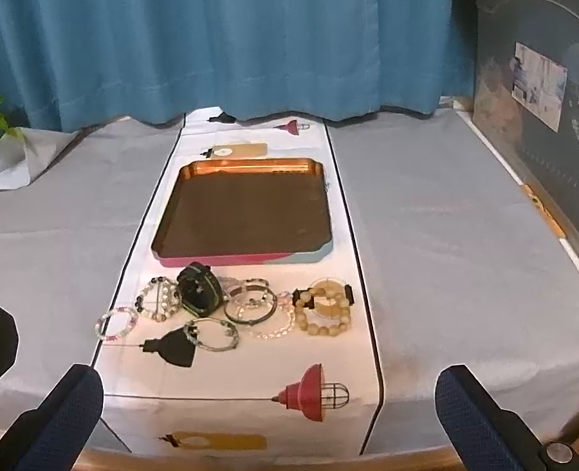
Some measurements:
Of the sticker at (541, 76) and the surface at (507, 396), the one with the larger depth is the sticker at (541, 76).
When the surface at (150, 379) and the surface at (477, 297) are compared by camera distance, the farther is the surface at (477, 297).
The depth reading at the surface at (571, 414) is 453 mm.
